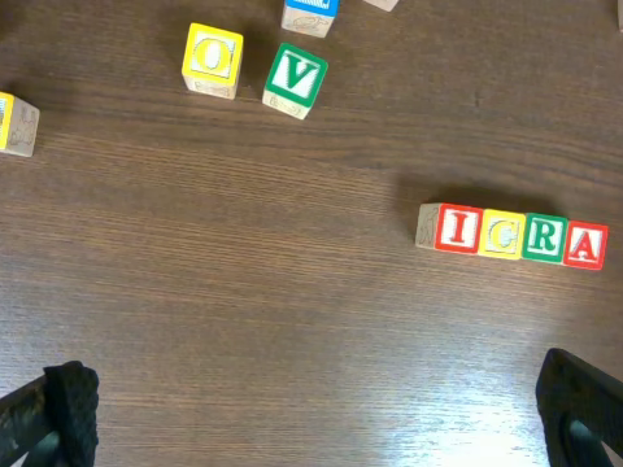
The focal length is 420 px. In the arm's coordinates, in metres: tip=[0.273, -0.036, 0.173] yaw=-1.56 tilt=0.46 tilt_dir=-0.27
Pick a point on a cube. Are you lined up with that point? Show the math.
Cube: at (586, 243)
Spot straight below the gripper: (264, 281)
Offset right in the image ≈ 0.212 m
Offset up in the image ≈ 0.027 m
Image right, in the arm's axes = (cos(yaw), sin(yaw)) = (cos(-1.56), sin(-1.56)) = (0.011, -1.000)
Image up, in the arm's axes = (-sin(yaw), cos(yaw)) = (1.000, 0.011)
Move = offset right · image right + offset up · image up = 0.212 · (0.011, -1.000) + 0.027 · (1.000, 0.011) = (0.029, -0.212) m
Target = tip + move = (0.273, -0.036) + (0.029, -0.212) = (0.302, -0.248) m
Length of the move = √(0.029² + (-0.212)²) = 0.214 m
Lined up (within 0.02 m)? 0.214 ≥ 0.02, so no
